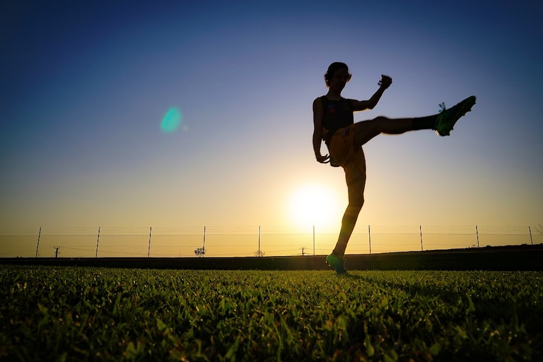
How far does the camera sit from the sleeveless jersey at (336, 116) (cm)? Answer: Approx. 304.7 centimeters.
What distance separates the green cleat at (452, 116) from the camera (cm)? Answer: Approx. 226.3 centimeters.
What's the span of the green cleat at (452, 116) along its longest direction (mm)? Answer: Approx. 315 millimeters.
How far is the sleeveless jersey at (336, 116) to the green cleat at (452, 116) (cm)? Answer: Approx. 97.4 centimeters.
